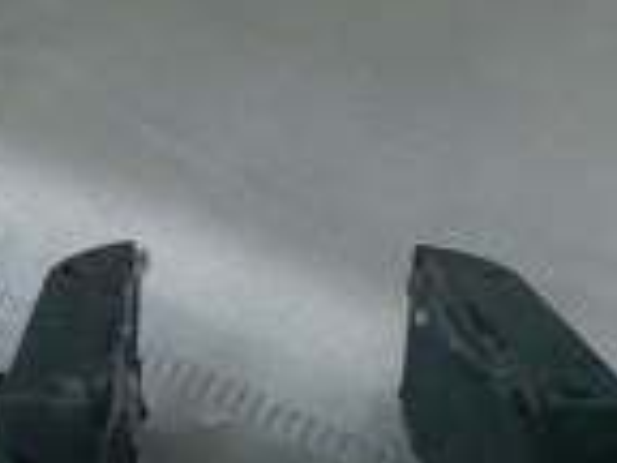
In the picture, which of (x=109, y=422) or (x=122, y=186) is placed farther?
(x=122, y=186)

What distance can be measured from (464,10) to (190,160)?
5.4 centimetres

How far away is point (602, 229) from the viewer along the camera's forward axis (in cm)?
13.7

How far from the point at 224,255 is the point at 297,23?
4.8cm

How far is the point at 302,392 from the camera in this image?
10.8cm

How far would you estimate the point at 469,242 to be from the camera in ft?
0.43

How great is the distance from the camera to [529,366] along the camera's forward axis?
0.08 metres

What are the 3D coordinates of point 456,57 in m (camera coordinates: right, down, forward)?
(0.023, -0.028, 0.156)

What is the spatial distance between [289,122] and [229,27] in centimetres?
2.4

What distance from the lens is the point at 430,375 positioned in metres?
0.09

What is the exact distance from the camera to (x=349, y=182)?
0.465ft

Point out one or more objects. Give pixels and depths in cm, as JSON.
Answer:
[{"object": "silver sheet", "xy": [610, 6], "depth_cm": 16.2}]

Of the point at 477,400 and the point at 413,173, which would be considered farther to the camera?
the point at 413,173

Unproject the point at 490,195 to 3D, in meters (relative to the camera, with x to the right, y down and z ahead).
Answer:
(0.026, -0.005, 0.141)

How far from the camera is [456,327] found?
8.5 centimetres

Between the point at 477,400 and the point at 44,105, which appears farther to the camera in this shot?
the point at 44,105

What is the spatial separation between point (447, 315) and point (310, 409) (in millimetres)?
24

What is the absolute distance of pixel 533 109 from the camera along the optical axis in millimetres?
150
